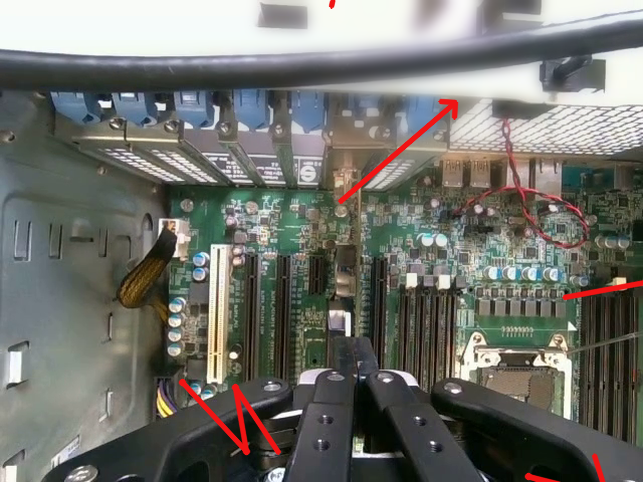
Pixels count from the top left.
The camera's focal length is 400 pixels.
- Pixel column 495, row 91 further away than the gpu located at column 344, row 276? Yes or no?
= no
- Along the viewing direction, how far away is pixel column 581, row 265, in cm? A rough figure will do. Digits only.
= 26
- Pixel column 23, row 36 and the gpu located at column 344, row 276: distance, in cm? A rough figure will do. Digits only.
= 15
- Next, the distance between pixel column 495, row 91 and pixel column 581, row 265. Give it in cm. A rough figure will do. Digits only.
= 21
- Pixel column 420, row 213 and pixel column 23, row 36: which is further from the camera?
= pixel column 420, row 213
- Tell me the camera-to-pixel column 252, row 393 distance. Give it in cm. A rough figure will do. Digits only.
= 10
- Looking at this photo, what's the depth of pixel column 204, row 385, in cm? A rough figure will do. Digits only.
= 25
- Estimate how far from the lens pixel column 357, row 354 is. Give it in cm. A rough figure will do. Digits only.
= 14
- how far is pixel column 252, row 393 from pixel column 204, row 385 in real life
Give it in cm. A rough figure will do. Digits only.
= 17
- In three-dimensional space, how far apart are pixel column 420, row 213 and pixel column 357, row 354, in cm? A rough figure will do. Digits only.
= 15
